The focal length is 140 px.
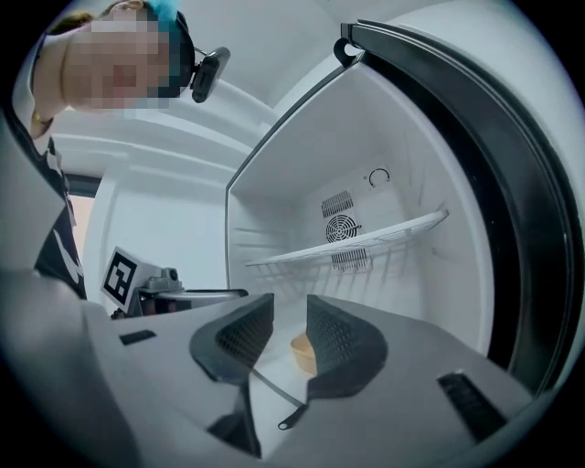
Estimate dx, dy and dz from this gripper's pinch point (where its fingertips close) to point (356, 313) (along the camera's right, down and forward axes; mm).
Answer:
(47, -2, -32)

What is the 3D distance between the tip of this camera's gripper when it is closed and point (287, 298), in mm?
305

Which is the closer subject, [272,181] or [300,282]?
[272,181]

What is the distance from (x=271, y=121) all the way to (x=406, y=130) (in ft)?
3.001

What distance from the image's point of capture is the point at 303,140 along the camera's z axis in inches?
8.98

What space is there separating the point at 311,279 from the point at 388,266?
211mm

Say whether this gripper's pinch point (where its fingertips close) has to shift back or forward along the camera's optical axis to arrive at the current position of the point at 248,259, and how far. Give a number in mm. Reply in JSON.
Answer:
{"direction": "forward", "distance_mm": 228}

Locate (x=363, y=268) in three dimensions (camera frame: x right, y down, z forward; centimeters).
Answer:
(16.1, 8.5, 29.0)

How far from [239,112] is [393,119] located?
109.4cm

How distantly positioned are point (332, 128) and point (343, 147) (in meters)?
0.057

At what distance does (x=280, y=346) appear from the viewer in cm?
31.0

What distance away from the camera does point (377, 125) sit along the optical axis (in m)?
0.184

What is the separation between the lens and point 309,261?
0.402 m

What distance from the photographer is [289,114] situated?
0.608 feet

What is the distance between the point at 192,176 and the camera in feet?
2.561

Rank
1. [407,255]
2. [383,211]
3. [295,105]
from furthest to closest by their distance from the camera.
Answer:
[383,211], [407,255], [295,105]

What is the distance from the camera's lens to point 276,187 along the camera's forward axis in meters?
0.364

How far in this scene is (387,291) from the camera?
0.245 meters

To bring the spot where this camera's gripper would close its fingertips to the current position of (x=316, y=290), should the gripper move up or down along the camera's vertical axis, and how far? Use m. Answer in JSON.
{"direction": "down", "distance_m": 0.116}

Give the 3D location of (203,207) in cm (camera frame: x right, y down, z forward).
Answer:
(-57.6, -15.4, 79.4)

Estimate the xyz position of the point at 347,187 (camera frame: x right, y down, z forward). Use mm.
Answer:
(140, -110, 331)

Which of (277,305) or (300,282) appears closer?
(277,305)

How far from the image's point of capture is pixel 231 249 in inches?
12.37

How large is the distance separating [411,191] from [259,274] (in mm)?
372

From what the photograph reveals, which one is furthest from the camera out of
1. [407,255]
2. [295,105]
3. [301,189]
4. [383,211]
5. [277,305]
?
[301,189]

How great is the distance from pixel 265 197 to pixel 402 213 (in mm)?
352
